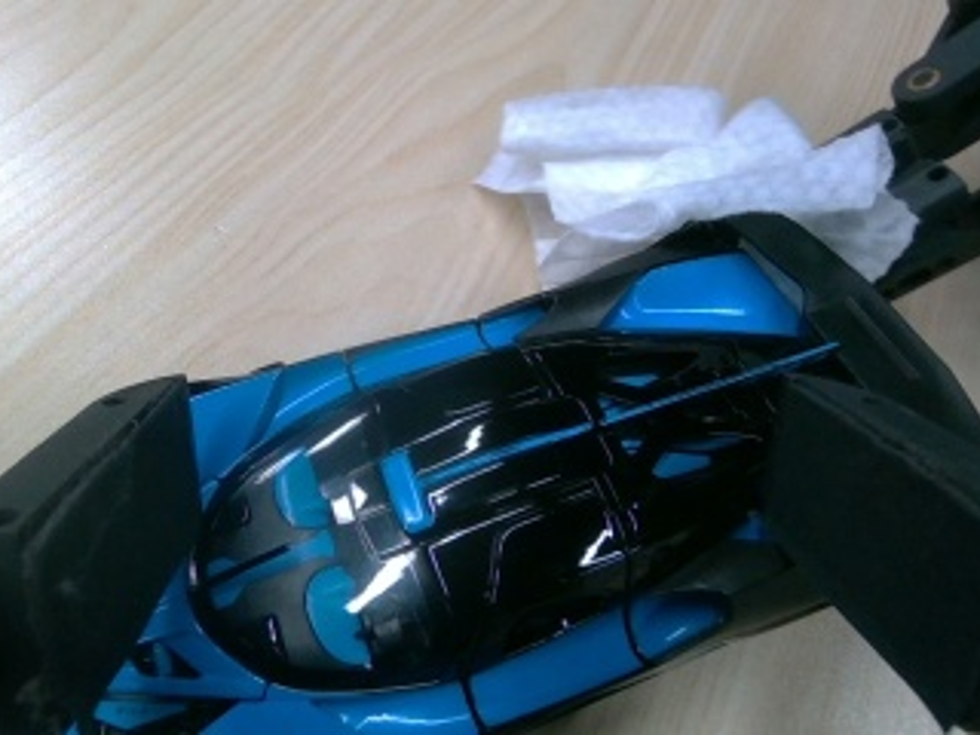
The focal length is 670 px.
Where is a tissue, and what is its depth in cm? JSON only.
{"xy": [626, 160], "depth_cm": 14.1}
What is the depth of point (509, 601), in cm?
8.8
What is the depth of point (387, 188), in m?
0.169
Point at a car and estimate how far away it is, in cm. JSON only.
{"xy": [485, 543], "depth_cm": 8.8}
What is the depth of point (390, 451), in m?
0.095
